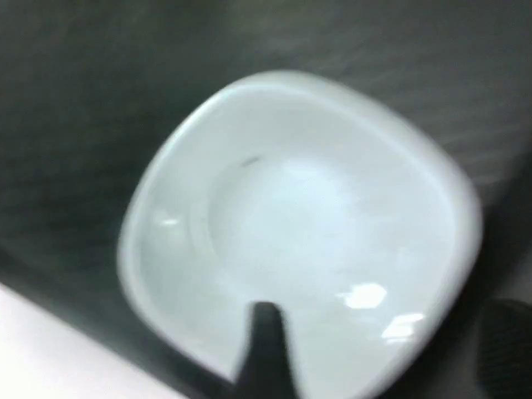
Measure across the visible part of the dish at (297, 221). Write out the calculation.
Real span ≈ 13.6 cm
Opposite edges: (215, 372), (381, 106)
Span in the image = sqrt((381 - 215)^2 + (372 - 106)^2) = 314 px
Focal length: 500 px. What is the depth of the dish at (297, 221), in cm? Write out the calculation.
Distance = focal length * real span / span in the image = 500 * 13.6 / 314 = 21.7 cm
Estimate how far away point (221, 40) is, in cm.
21.2
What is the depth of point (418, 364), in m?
0.224
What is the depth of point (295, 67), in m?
0.214
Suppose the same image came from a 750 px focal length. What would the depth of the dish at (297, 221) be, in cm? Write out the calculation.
Distance = focal length * real span / span in the image = 750 * 13.6 / 314 = 32.5 cm
